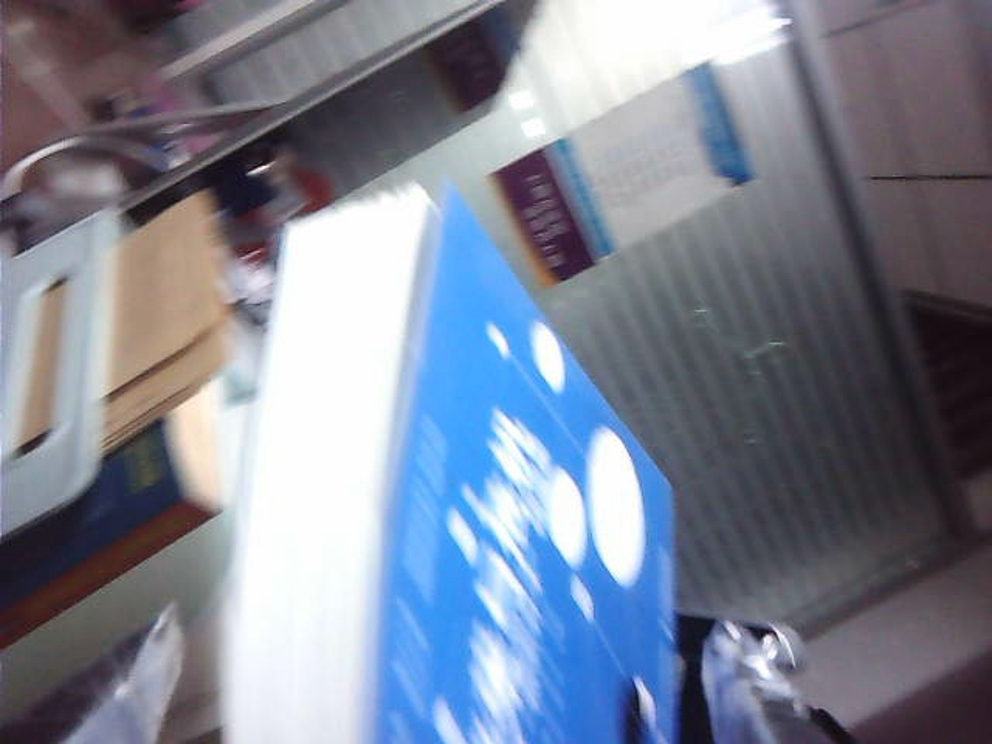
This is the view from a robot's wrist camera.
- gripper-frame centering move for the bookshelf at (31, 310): 25.8cm left / 8.0cm down.
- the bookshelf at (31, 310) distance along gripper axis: 29.3cm.
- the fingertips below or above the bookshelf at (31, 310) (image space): Below.
